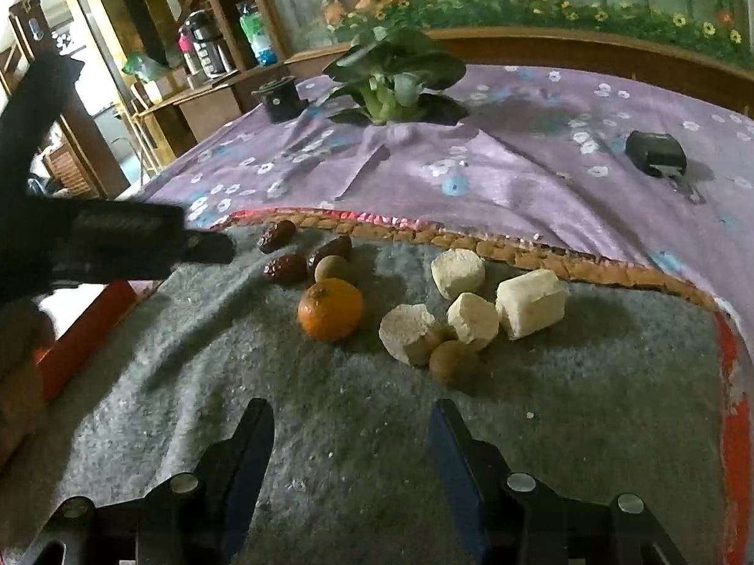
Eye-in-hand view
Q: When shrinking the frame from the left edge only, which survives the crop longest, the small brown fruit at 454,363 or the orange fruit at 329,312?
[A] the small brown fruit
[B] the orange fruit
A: A
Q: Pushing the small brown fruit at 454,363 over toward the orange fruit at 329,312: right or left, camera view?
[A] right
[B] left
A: B
